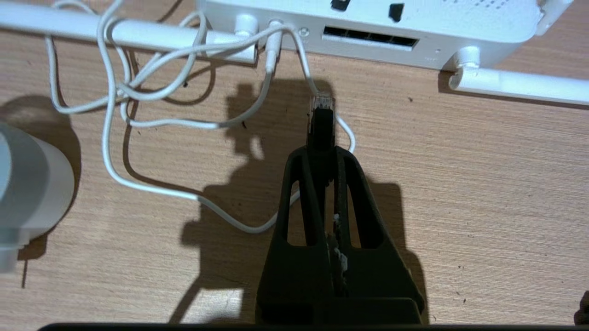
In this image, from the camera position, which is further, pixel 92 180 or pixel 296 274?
pixel 92 180

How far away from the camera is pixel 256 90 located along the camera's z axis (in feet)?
0.620

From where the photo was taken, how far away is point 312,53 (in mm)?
199

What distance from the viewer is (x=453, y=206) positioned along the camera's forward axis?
0.599 feet

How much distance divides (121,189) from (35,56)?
107 millimetres

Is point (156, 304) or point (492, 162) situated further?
point (492, 162)

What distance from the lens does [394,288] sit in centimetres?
7.5

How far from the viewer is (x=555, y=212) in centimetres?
18.4

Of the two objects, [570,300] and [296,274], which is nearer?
[296,274]

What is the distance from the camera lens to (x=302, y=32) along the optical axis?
18.1cm

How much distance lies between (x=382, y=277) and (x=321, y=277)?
0.053 ft

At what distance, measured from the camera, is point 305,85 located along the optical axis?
7.54 inches

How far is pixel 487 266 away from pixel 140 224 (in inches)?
7.99

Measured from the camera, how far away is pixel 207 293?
15.8 centimetres

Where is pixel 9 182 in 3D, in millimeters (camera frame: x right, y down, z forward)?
(-118, 6, 122)

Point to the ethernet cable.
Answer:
(322, 124)

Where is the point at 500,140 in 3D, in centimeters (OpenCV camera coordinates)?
(13.8, -1.9, 19.6)

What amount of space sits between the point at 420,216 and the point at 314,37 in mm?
127
